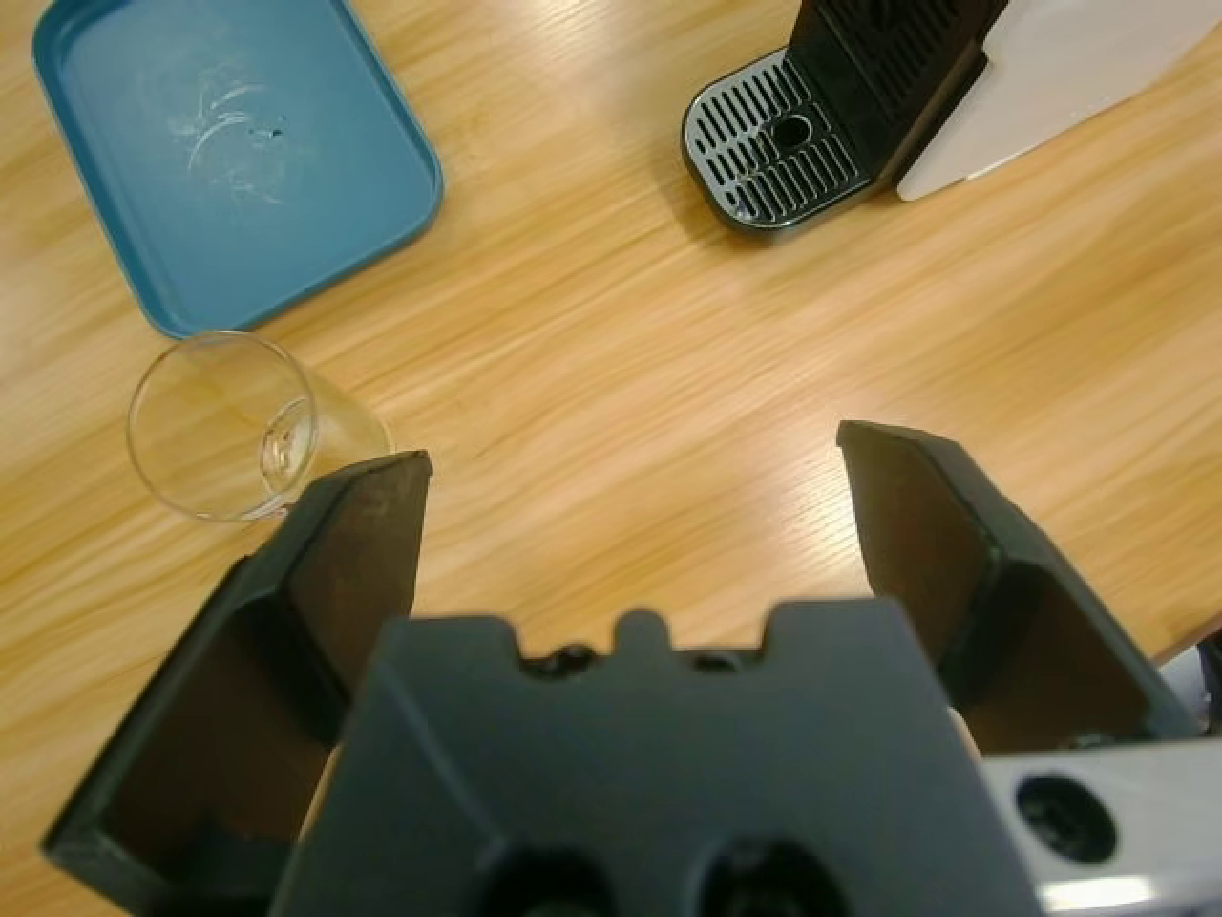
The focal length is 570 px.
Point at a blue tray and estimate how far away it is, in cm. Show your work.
Position in the image: (212, 146)
Endpoints: (88, 195), (376, 58)
Apparent size = sqrt((376 - 88)^2 + (195 - 58)^2) = 319 px
Actual size ≈ 17.1 cm
Distance from the camera = focal length * actual size / apparent size = 570 * 17.1 / 319 = 30.6 cm
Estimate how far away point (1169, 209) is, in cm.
30.7
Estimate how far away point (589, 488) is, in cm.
29.1
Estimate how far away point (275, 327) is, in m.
0.296
